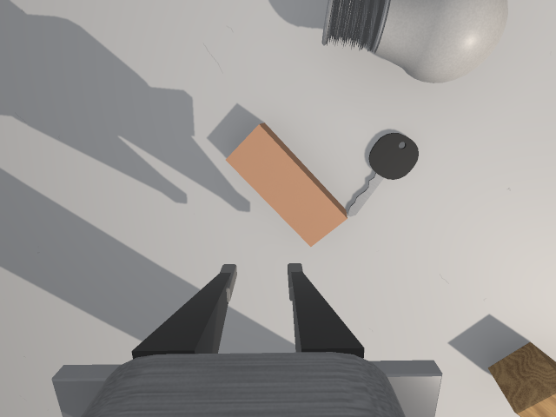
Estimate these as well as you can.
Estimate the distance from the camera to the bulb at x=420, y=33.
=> 12.0 cm
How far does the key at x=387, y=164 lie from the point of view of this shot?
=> 17.4 cm
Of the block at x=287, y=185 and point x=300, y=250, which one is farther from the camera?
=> Point x=300, y=250
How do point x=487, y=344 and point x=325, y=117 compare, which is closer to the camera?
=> Point x=325, y=117
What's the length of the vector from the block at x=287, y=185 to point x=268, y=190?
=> 1.2 cm
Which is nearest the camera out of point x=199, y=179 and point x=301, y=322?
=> Point x=301, y=322
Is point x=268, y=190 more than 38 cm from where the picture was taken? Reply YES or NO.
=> NO
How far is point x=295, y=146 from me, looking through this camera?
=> 18.2 cm
